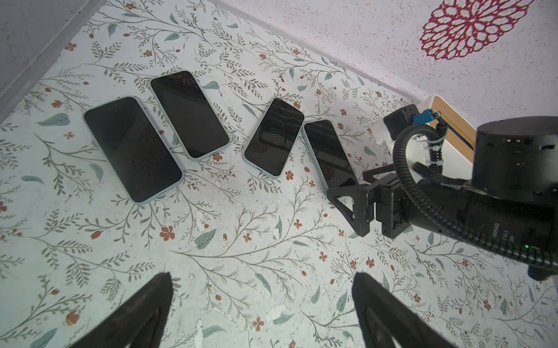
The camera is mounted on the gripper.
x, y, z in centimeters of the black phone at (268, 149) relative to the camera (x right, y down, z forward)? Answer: [1.0, -3.8, 34.1]
